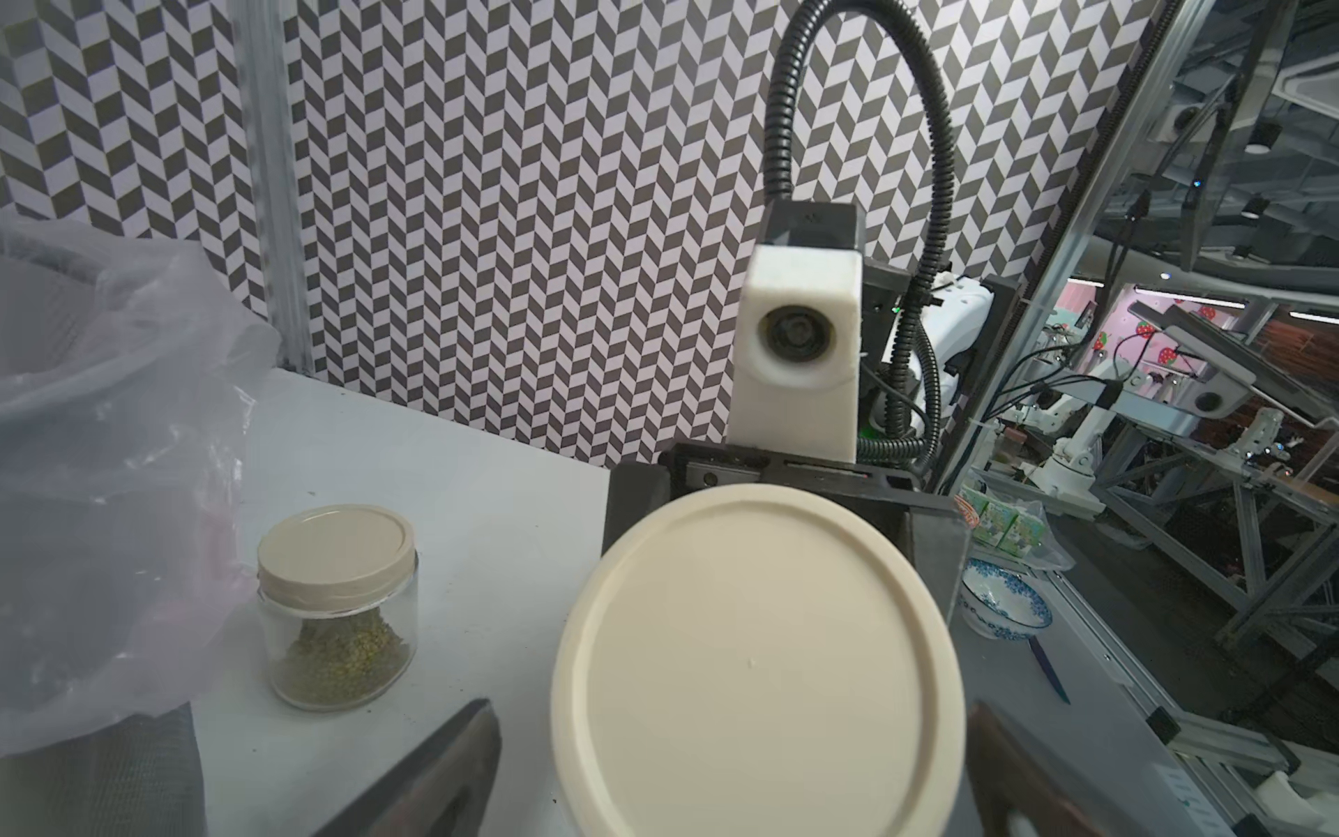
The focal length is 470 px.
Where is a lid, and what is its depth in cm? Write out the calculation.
Pixel: (760, 681)
Edge pixels: (557, 660), (955, 660)
Size in pixels = 955 - 557 = 398 px
Physical size ≈ 7.5 cm
Distance from the camera = focal length · physical size / size in pixels = 470 · 7.5 / 398 = 8.9 cm
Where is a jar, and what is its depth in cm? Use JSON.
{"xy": [337, 570], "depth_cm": 27.8}
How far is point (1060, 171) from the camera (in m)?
0.57
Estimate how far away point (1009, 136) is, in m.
0.56
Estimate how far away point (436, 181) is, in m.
0.61
